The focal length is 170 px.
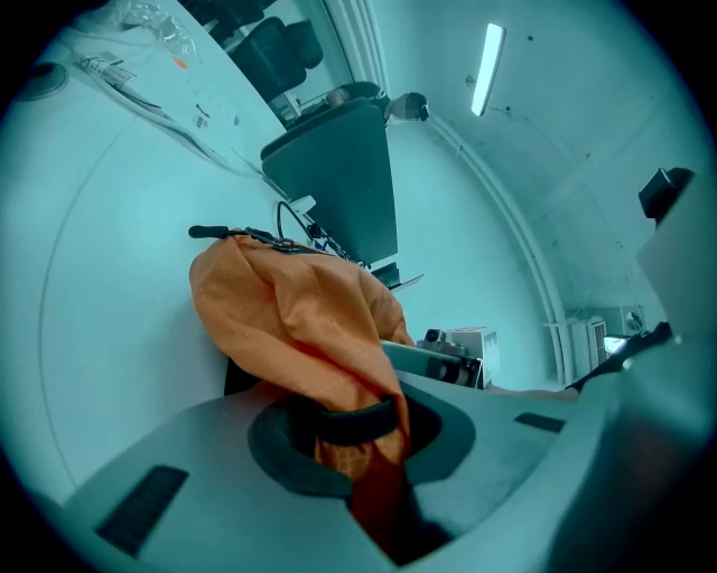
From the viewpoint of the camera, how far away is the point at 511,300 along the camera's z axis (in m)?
1.881

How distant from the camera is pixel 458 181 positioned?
86.67 inches

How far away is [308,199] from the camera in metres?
0.362

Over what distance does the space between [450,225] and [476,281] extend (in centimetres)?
87.3

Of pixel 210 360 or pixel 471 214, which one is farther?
pixel 471 214

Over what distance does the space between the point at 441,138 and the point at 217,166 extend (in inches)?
149.31

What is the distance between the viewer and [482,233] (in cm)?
206.7

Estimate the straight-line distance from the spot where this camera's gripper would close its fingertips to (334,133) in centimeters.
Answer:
34.5

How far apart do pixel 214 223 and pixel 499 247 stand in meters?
2.905

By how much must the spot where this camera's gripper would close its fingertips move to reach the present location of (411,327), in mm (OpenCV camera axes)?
(706, 479, 2038)

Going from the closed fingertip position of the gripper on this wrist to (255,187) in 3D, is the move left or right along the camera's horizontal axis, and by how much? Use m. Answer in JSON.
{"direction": "left", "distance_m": 0.188}

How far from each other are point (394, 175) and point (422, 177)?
45.6cm

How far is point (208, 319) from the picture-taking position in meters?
0.083

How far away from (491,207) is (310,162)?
2.944 m

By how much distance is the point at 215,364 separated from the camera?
3.81 inches

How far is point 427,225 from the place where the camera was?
2262mm

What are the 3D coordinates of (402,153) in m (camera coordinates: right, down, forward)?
(0.787, -2.336, 2.459)

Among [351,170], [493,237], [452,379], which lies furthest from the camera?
[493,237]

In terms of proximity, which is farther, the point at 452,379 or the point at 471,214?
the point at 471,214

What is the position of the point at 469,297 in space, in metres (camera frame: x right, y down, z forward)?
(1.512, 0.134, 2.039)

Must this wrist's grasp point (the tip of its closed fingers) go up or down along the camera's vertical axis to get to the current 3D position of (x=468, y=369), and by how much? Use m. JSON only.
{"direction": "down", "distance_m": 0.041}

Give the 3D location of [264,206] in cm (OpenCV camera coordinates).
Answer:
(-16.3, -14.3, 26.0)

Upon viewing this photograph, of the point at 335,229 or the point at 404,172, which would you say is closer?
the point at 335,229

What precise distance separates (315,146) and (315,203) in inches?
5.73

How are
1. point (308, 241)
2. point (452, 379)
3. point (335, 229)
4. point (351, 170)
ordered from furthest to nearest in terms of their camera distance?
point (335, 229) → point (308, 241) → point (351, 170) → point (452, 379)

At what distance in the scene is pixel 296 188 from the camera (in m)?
0.325

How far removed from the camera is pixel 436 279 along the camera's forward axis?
2163 mm
